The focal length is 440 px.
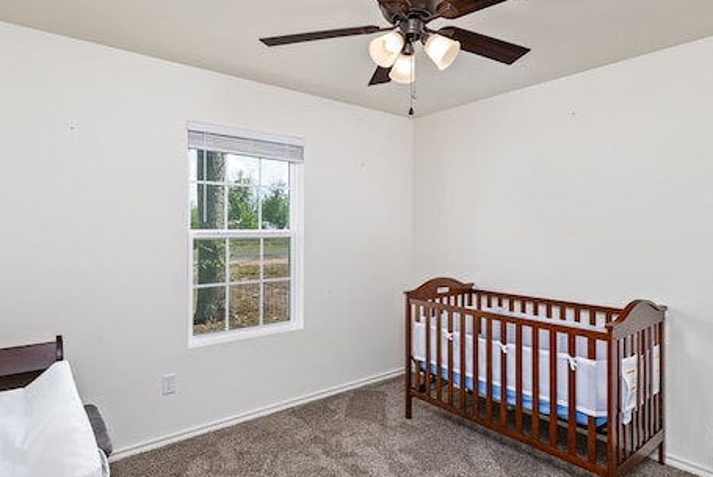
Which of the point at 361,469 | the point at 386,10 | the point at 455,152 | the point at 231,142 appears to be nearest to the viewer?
the point at 386,10

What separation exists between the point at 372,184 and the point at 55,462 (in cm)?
292

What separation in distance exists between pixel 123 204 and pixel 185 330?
82 centimetres

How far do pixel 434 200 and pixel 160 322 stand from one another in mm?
2236

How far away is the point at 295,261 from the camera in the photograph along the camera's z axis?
3207mm

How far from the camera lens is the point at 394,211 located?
12.3 feet

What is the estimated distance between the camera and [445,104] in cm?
337

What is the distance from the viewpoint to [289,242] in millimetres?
3200

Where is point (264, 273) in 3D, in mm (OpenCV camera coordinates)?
(-647, 244, 3101)

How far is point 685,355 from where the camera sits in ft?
7.74

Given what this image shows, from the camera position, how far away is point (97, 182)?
7.77ft

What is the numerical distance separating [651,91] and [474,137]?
117 cm

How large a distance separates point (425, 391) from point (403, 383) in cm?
68

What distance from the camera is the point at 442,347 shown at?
2.80 metres

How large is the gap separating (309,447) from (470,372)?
1026 mm

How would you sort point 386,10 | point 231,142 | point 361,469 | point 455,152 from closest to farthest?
point 386,10 < point 361,469 < point 231,142 < point 455,152

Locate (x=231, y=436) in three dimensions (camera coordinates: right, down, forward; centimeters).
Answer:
(-75, 119, 269)

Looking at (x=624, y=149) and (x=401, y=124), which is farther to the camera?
(x=401, y=124)

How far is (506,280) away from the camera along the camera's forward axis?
3162 millimetres

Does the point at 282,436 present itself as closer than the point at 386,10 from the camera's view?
No

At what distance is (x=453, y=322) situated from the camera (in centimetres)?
273

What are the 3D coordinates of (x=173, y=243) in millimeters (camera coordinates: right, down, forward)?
(-1087, 31, 2626)

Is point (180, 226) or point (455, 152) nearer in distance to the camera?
point (180, 226)
